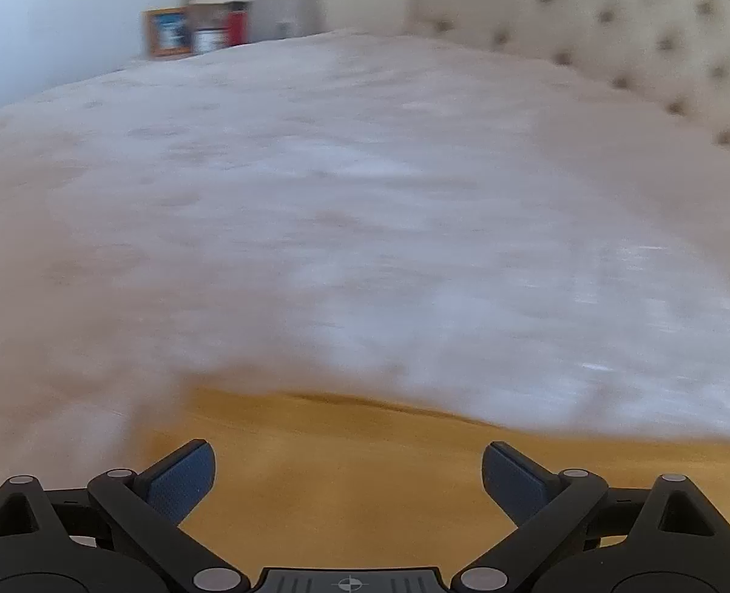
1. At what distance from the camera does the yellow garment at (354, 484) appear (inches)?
7.6
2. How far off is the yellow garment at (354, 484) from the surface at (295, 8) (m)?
1.536
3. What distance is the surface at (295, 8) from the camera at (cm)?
127.7
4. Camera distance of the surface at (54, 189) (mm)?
332
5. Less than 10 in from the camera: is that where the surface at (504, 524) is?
yes
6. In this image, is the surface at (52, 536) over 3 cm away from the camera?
yes
